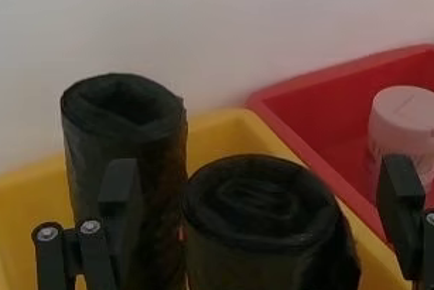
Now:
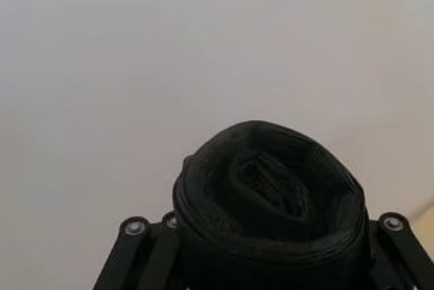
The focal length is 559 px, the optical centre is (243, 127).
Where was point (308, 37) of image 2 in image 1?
out of view
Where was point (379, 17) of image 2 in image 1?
out of view
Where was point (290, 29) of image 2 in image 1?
out of view
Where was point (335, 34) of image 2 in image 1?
out of view
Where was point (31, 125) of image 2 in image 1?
out of view
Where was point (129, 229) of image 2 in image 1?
on the gripper
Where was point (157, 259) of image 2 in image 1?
on the gripper
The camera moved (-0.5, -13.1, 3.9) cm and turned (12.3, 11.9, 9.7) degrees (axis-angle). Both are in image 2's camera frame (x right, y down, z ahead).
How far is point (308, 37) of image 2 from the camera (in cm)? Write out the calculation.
In image 1: out of view, so can't triangulate
Depth ~ 39.1 cm
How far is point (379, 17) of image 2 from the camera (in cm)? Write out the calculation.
In image 1: out of view, so can't triangulate
Depth ~ 45.2 cm
